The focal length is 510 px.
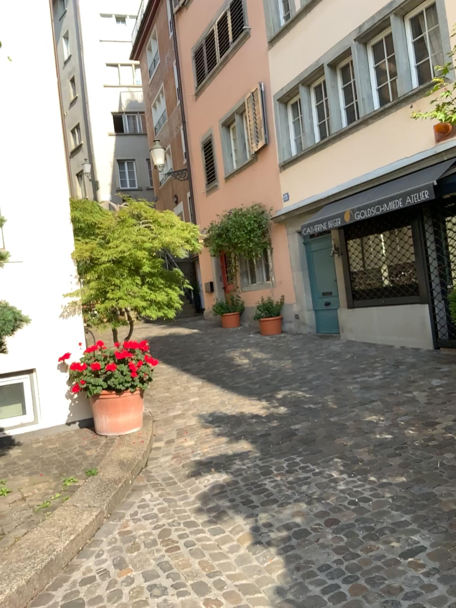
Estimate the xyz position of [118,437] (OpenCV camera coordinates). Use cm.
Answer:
(-103, 126, 478)

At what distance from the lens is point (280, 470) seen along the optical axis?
3.66m

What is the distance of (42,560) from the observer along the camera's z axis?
101 inches

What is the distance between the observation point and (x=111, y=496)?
11.3 feet

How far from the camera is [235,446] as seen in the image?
4.26 metres

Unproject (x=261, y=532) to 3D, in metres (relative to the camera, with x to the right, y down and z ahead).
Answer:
(0.18, 1.28, 2.84)

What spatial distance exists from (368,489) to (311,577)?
0.96m

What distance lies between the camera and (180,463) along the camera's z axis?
401cm

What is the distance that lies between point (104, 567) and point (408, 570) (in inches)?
59.0

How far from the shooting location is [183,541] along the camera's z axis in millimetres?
2816

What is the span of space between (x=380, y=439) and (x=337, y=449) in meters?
0.37

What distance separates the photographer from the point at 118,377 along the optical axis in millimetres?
4688

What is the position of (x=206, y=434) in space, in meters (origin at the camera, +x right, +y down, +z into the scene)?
(-0.20, 1.21, 4.65)

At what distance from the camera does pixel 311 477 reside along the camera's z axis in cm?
349

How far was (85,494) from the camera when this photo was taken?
342cm
